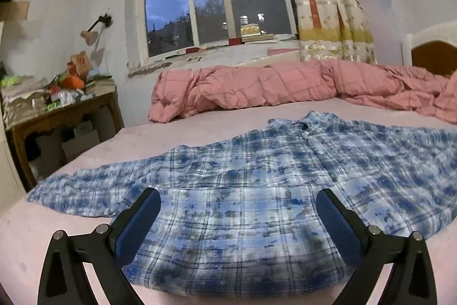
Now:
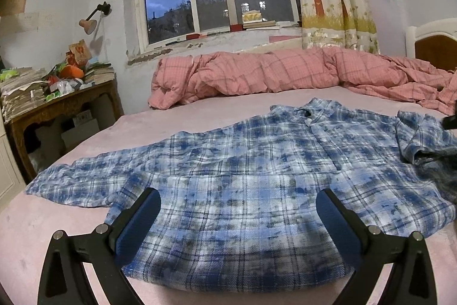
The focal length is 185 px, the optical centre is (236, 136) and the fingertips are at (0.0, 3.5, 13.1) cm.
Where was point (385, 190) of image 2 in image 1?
[378, 199]
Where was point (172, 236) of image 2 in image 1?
[172, 245]
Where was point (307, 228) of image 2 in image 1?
[302, 237]
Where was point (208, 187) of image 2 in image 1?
[207, 199]
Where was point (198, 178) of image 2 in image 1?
[198, 190]
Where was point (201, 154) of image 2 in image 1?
[200, 167]
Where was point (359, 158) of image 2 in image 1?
[355, 168]
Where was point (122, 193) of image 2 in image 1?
[124, 204]
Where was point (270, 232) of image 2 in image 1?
[267, 241]
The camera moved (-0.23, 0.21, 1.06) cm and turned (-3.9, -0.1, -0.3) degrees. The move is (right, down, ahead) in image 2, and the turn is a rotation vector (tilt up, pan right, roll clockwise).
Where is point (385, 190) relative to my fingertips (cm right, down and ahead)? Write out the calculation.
Match in image 1: (378, 199)
Lens distortion: too large to triangulate
Estimated depth: about 15.0 cm
Right of the camera: about 16.6 cm
Down from the camera: about 6.1 cm
From the fingertips = (right, down, depth) - fingertips = (16.6, 6.1, 15.0) - (0.0, 3.5, 13.1) = (16.6, 2.6, 1.9) cm
Is that point where the fingertips would close? no
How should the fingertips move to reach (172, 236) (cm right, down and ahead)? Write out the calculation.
Match in image 1: (172, 245)
Lens distortion: too large to triangulate
Estimated depth: about 16.9 cm
Right of the camera: about -6.9 cm
Down from the camera: about 10.7 cm
From the fingertips = (right, down, depth) - fingertips = (-6.9, 10.7, 16.9) - (0.0, 3.5, 13.1) = (-6.9, 7.2, 3.8) cm
Is that point where the fingertips would close? no
